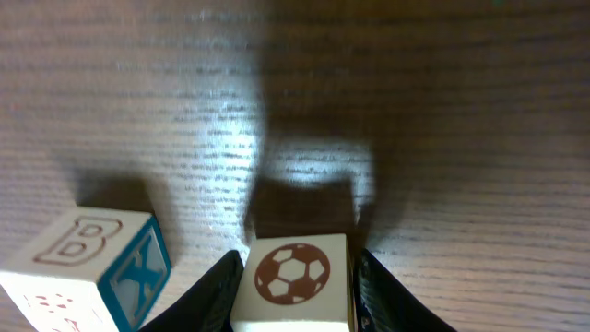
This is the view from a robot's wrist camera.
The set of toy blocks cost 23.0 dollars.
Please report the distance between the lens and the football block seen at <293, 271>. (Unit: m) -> 0.08 metres
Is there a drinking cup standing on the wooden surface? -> No, there is no cup in view.
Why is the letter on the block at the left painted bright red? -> The letter on that block is actually a pale tan or beige, not bright red.
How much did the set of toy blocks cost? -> 23.0 dollars
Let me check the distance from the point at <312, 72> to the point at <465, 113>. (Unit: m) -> 0.04 metres
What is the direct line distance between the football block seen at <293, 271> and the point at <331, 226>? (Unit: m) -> 0.02 metres
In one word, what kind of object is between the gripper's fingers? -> Block
